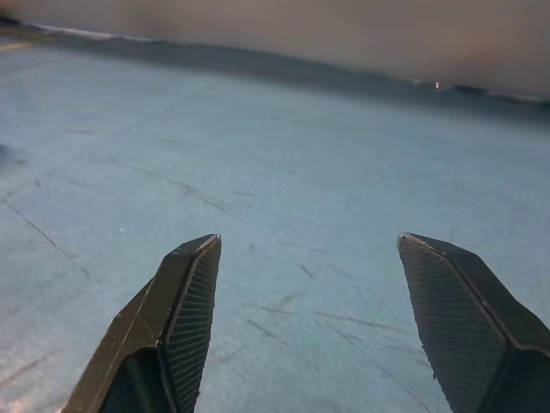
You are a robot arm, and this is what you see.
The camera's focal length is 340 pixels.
**Question:** Am I right that the spot at <131, 266> is closer to the camera than the spot at <433, 226>, or not?
**Answer:** Yes

**Question:** Could you tell me how far apart the spot at <433, 226> and the spot at <244, 288> really are (m)? Roughly is fine. Answer in a sentence.
**Answer:** The direct distance between the spot at <433, 226> and the spot at <244, 288> works out to 0.14 m.

**Question:** Which one is farther, camera-wise: the spot at <478, 211> or the spot at <244, 288>? Answer in a sentence.
**Answer:** Of the spot at <478, 211> and the spot at <244, 288>, the camera is farther from the spot at <478, 211>.

